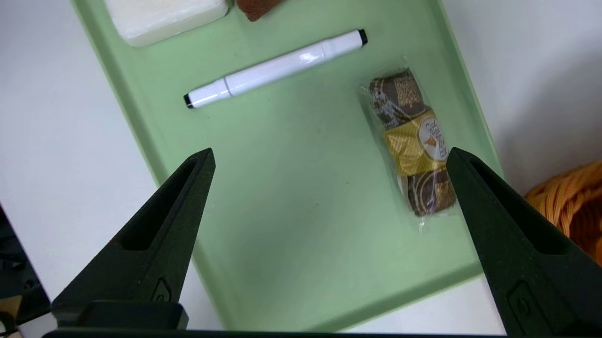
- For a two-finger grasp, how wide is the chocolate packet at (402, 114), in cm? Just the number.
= 4.3
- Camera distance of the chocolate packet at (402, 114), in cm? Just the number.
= 22.4
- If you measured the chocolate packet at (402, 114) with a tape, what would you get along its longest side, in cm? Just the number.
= 11.4
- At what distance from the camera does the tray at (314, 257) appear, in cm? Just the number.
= 26.8
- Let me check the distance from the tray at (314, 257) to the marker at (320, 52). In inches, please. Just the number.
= 6.8
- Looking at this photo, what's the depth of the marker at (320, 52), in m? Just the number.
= 0.239
